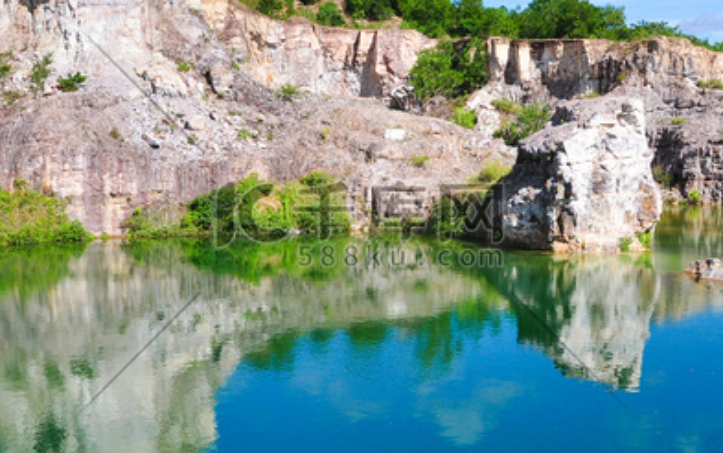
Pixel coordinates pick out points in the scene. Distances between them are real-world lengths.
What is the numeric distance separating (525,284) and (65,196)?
22.3 m

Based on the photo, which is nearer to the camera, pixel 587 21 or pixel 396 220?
pixel 396 220

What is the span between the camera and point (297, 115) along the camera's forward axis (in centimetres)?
4749

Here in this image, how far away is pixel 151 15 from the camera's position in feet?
155

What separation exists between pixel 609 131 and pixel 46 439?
25.5 meters

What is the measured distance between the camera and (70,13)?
4513 centimetres

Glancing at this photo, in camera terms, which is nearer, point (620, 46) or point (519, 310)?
point (519, 310)

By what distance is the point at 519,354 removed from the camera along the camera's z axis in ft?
70.1

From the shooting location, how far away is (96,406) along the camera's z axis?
17644 mm

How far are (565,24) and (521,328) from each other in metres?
49.3

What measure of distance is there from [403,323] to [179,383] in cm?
758

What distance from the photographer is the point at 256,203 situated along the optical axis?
136 feet

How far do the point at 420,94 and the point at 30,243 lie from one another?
3234 cm

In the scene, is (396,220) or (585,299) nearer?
(585,299)

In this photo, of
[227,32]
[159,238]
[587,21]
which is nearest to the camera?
[159,238]

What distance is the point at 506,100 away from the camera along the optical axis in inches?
2454

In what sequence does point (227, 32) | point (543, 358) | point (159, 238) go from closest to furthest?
1. point (543, 358)
2. point (159, 238)
3. point (227, 32)

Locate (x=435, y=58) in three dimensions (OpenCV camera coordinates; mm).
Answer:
(5470, -12535, 61760)

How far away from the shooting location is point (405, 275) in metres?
30.9

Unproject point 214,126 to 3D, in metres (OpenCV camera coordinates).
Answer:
(-7.89, -5.38, 44.40)

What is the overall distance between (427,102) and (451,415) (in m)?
47.1

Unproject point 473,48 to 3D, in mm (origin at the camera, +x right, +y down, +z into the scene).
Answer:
(8800, -13941, 65150)

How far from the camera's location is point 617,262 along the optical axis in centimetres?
3250
